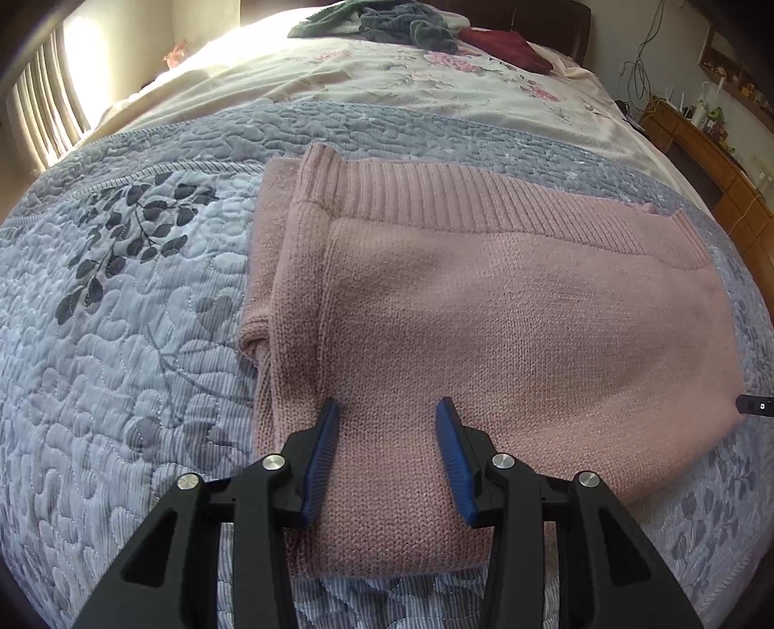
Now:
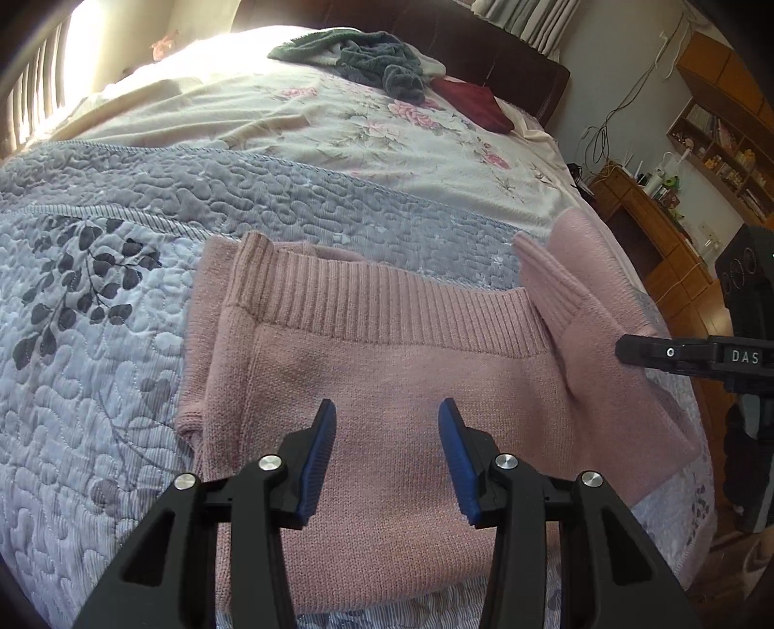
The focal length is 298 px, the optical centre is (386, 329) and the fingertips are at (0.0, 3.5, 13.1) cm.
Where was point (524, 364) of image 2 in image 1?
[631, 261]
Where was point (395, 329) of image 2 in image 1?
[492, 218]
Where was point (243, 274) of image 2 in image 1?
[311, 175]
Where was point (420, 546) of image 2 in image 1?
[555, 469]
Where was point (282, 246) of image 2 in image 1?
[350, 160]
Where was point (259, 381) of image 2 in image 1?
[338, 268]
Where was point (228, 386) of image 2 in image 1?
[299, 278]
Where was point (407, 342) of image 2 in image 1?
[507, 230]
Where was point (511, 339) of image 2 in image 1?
[611, 235]
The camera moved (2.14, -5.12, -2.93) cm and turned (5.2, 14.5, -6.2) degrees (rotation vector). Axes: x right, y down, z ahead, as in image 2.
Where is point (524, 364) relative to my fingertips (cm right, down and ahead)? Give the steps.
In image 1: (631, 261)
Lens distortion: too large to triangulate
Depth ~ 23.9 cm
Right of the camera ~ 12.1 cm
Down from the camera ~ 3.1 cm
Offset = (right, down, depth) - fingertips = (12.1, 3.1, 23.9) - (0.0, 3.5, 13.1) = (12.1, -0.4, 10.8) cm
Between the fingers? no
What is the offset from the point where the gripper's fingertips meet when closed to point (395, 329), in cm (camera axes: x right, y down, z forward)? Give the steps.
In image 1: (492, 218)
Lens distortion: too large to triangulate
Depth ~ 22.8 cm
Right of the camera = (x - centre x) * depth / focal length = (395 - 386) * 22.8 / 298 = 0.7 cm
Down from the camera = (y - centre y) * depth / focal length = (329 - 329) * 22.8 / 298 = 0.0 cm
Offset = (right, down, depth) - fingertips = (0.7, 0.0, 22.8) - (0.0, 3.5, 13.1) = (0.7, -3.5, 9.7) cm
Between the fingers? no
